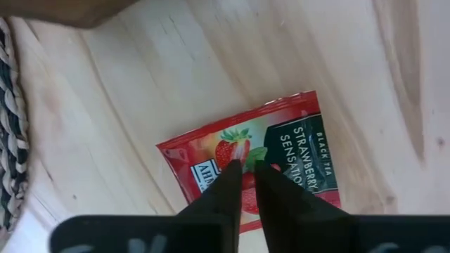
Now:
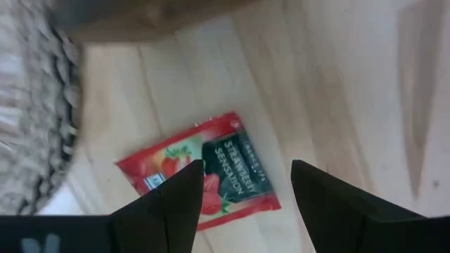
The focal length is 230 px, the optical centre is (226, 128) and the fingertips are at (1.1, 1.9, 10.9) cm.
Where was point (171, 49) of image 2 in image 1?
[118, 34]
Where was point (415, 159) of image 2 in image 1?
[413, 118]
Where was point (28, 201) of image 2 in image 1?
out of view
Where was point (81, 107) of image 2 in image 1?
[28, 116]
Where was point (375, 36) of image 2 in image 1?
out of view
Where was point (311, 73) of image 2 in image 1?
[277, 33]
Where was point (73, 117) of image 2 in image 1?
[21, 129]
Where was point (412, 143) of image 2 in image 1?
[406, 99]
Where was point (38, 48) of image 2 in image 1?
out of view
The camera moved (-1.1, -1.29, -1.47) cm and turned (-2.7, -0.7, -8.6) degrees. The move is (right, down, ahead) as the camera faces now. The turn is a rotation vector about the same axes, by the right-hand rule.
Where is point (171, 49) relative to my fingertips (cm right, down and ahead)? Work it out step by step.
In image 1: (118, 34)
Lens distortion: small
Without the rotation = (118, 34) rotated by (2.7, 0.7, 8.6) degrees = (135, 6)
Disparity in y = 6 − 49 = -43 px
Pixels from centre = 6 − 128 = -122 px
Depth = (focal length × move down − pixels from centre × move ahead) / disparity = (230 × (-1.29) − (-122) × (-1.47)) / (-43) = (-296.7 − 179.34) / (-43) = -476.04 / (-43) = 11.1 cm
Right of the camera = (x − centre x) × depth / focal length = (171 − 226) × 11.1 / 230 = -2.7 cm
Down from the camera = (y − centre y) × depth / focal length = (49 − 128) × 11.1 / 230 = -3.8 cm
From the fingertips = (right, down, depth) − fingertips = (-2.7, -3.8, 11.1) − (1.1, 1.9, 10.9) = (-3.8, -5.7, 0.2) cm
Between the fingers? no
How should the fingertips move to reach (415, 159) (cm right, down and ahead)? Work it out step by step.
In image 1: (413, 118)
Lens distortion: small
Without the rotation = (413, 118) rotated by (2.7, 0.7, 8.6) degrees = (418, 136)
Disparity in y = 136 − 159 = -23 px
Pixels from centre = 136 − 128 = 8 px
Depth = (focal length × move down − pixels from centre × move ahead) / disparity = (230 × (-1.29) − 8 × (-1.47)) / (-23) = (-296.7 − (-11.76)) / (-23) = -284.94 / (-23) = 12.4 cm
Right of the camera = (x − centre x) × depth / focal length = (415 − 226) × 12.4 / 230 = 10.2 cm
Down from the camera = (y − centre y) × depth / focal length = (159 − 128) × 12.4 / 230 = 1.7 cm
From the fingertips = (right, down, depth) − fingertips = (10.2, 1.7, 12.4) − (1.1, 1.9, 10.9) = (9.1, -0.2, 1.5) cm
Between the fingers? no
